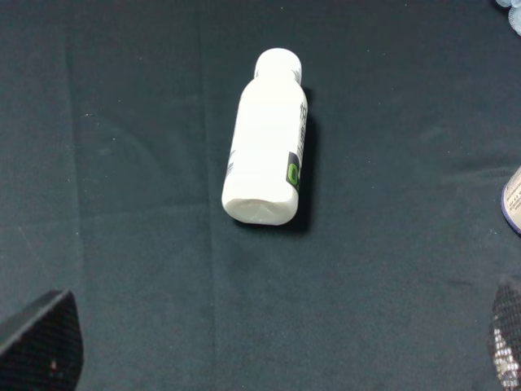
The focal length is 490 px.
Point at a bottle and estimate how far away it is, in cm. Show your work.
Pixel: (261, 187)
Opposite edges: (234, 132), (303, 139)
Size in pixels = √((303 - 234)² + (139 - 132)²) = 69 px
Actual size ≈ 5.5 cm
Distance from the camera = focal length · actual size / size in pixels = 490 · 5.5 / 69 = 39.1 cm
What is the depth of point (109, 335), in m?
0.350
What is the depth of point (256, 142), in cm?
37.5
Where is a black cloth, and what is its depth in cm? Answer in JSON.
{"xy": [364, 295], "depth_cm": 36.1}
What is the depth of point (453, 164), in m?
0.418
